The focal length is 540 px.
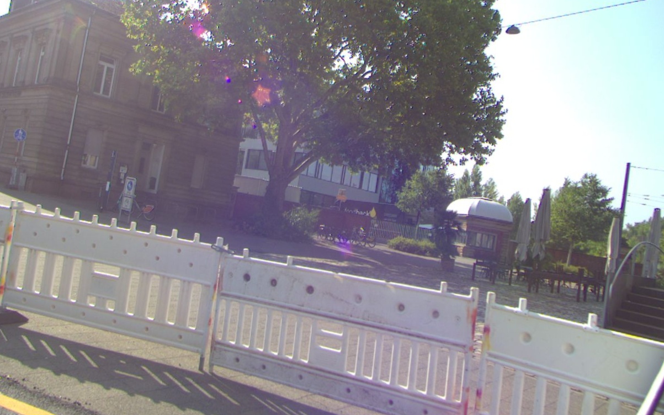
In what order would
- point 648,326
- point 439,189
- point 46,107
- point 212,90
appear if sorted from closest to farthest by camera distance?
point 648,326 < point 212,90 < point 46,107 < point 439,189

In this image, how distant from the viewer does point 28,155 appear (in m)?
26.9

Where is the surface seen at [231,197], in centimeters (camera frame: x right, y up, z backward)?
(-677, 64, -3614)

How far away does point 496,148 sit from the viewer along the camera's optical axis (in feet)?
88.9

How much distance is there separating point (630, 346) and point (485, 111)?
20.2 meters

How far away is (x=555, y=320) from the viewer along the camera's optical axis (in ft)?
37.7

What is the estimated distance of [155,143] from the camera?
107 ft

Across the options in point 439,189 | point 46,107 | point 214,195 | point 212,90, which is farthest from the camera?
point 439,189

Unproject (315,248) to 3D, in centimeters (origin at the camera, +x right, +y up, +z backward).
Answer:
(-84, -190, -2687)

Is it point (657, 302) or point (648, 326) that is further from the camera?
point (657, 302)

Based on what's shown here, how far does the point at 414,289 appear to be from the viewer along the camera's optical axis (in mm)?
13770

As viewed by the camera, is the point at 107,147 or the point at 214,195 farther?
the point at 214,195

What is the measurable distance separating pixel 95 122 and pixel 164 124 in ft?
14.2

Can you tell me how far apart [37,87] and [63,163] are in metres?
4.15

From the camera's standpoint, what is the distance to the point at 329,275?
45.6ft

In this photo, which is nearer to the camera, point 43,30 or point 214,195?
point 43,30

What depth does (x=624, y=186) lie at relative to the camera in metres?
45.1

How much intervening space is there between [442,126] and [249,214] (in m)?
11.7

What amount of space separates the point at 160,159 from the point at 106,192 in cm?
420

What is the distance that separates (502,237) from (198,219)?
28169mm

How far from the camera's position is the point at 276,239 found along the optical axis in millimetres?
27401

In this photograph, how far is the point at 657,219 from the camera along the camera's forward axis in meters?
26.4

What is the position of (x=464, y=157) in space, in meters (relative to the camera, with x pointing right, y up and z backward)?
(6.56, 2.43, -27.94)
